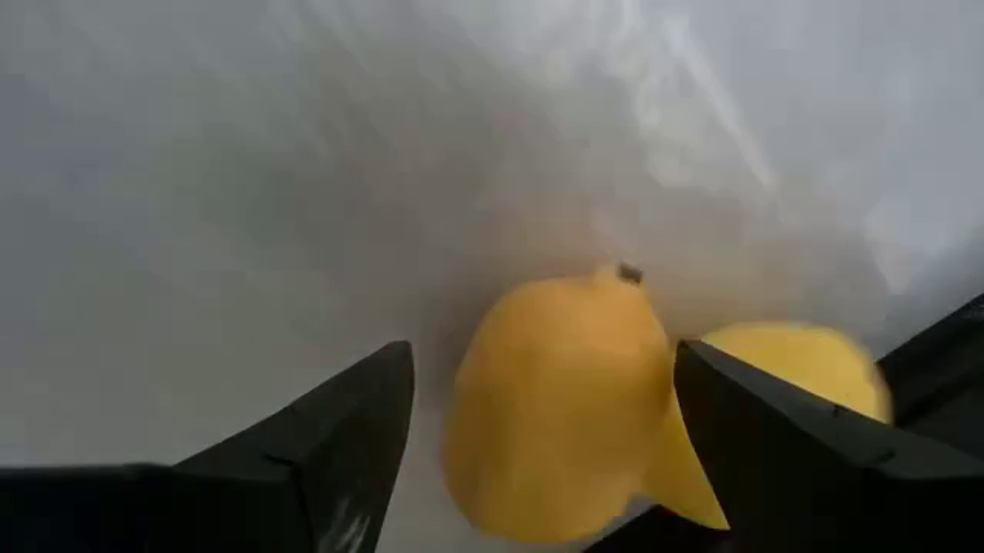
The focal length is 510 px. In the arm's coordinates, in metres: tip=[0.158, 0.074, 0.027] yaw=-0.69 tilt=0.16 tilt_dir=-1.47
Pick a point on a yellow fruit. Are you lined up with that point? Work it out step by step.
Yellow fruit: pixel (561, 407)
Going straight down, the gripper lands at: (544, 364)
Error right in the image ~ 0.003 m
Error up in the image ~ -0.009 m
Image right, in the arm's axes = (cos(yaw), sin(yaw)) = (cos(-0.69), sin(-0.69)) = (0.771, -0.637)
Image up, in the arm's axes = (-sin(yaw), cos(yaw)) = (0.637, 0.771)
Move = error right * image right + error up * image up = 0.003 * (0.771, -0.637) + (-0.009) * (0.637, 0.771) = (-0.003, -0.009) m
Target = tip + move = (0.158, 0.074) + (-0.003, -0.009) = (0.155, 0.065) m
Distance to move = sqrt((-0.003)**2 + (-0.009)**2) = 0.009 m
Lined up (within 0.02 m)? 0.009 < 0.02, so yes
